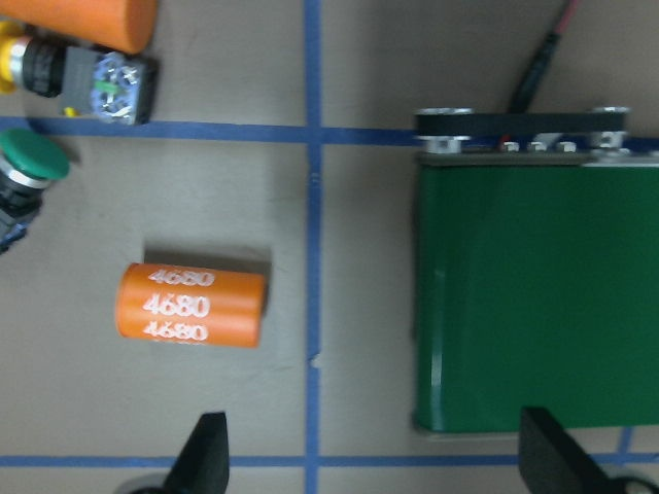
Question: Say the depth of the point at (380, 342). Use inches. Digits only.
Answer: 13.2

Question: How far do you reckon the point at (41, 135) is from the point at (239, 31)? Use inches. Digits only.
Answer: 5.3

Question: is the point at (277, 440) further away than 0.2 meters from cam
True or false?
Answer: true

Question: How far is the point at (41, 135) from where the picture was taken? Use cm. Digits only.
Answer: 28.7

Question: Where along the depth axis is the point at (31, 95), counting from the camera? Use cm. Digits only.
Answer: 28.0

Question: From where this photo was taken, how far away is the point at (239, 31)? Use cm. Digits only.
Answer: 27.7

